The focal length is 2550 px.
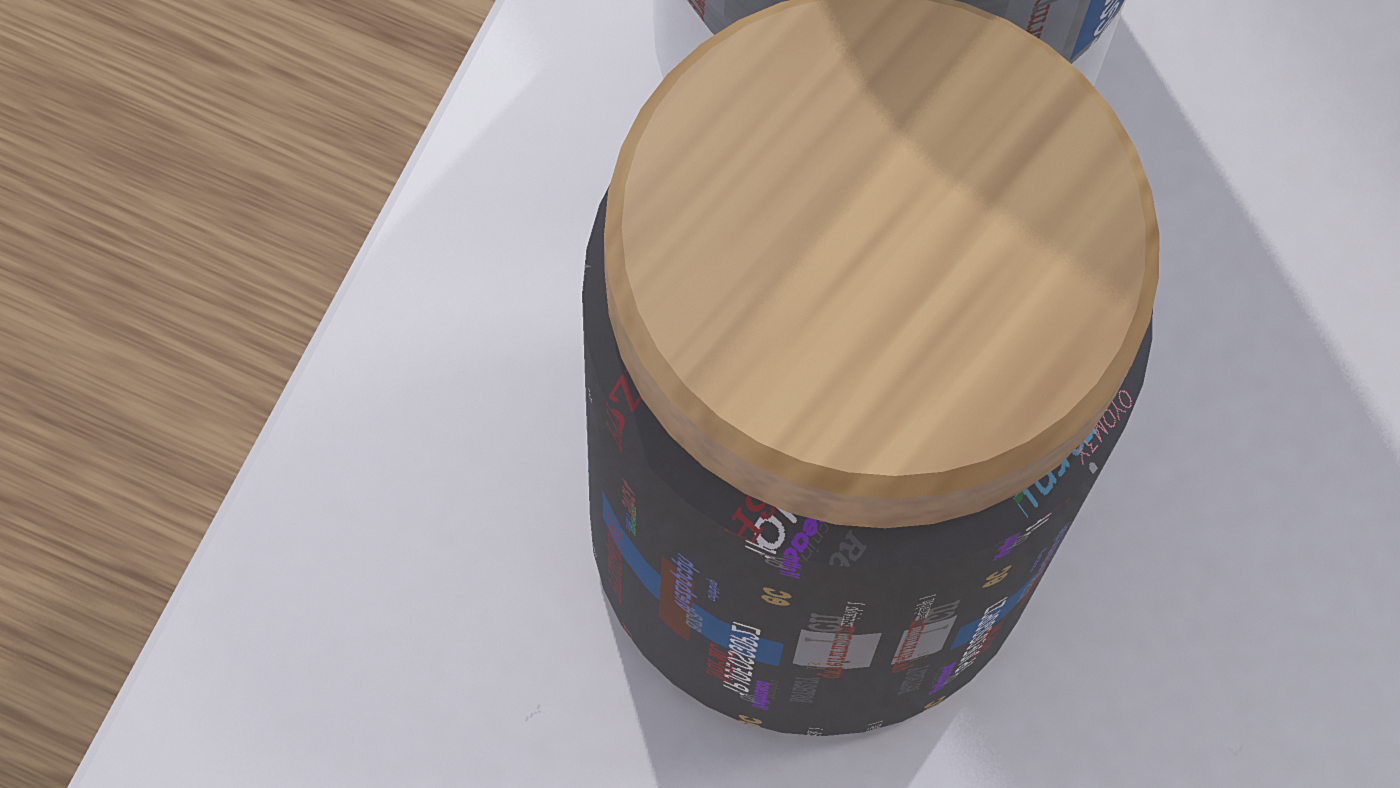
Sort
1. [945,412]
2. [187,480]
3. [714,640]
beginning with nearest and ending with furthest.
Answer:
[945,412], [714,640], [187,480]

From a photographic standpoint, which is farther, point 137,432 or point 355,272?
point 137,432

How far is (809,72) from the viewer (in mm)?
300

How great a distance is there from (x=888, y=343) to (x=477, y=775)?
12.8 centimetres

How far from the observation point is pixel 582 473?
40.2cm

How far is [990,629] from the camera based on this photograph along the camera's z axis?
1.158 feet

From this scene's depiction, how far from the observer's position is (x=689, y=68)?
0.299 metres

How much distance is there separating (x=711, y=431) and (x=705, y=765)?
114mm

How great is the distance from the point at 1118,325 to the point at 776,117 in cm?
4.6

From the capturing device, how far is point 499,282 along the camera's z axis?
41.3 centimetres

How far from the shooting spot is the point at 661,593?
346mm

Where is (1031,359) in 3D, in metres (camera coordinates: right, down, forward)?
(0.037, -0.004, 0.288)

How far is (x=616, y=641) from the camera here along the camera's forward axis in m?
0.393

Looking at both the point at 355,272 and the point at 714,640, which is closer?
the point at 714,640

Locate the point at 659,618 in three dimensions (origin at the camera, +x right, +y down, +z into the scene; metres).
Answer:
(-0.006, 0.032, 0.359)

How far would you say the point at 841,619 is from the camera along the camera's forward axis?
0.321m

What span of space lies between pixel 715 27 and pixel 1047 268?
10.6cm

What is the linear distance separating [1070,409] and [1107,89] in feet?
0.507

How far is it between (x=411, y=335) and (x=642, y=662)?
6.5cm

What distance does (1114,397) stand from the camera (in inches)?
12.01

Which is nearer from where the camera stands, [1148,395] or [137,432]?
[1148,395]

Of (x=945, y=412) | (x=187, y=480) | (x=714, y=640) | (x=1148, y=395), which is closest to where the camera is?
(x=945, y=412)

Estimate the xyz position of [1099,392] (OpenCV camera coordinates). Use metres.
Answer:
(0.045, 0.000, 0.288)
